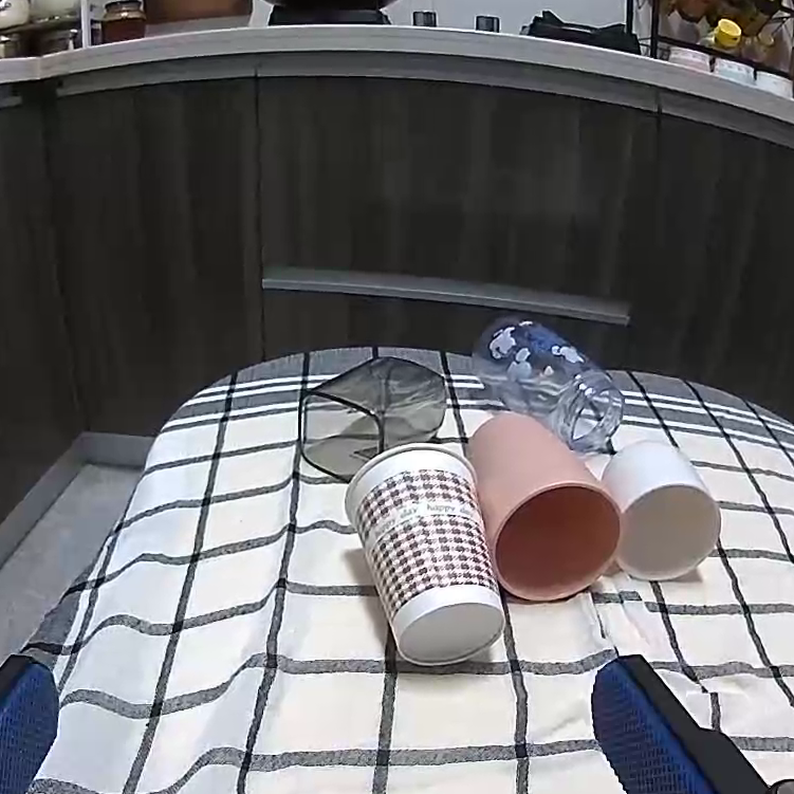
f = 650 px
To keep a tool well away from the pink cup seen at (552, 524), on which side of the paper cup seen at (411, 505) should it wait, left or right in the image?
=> left
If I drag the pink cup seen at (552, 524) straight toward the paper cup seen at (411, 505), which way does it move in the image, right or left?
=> left
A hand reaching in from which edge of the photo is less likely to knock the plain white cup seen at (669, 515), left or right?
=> left
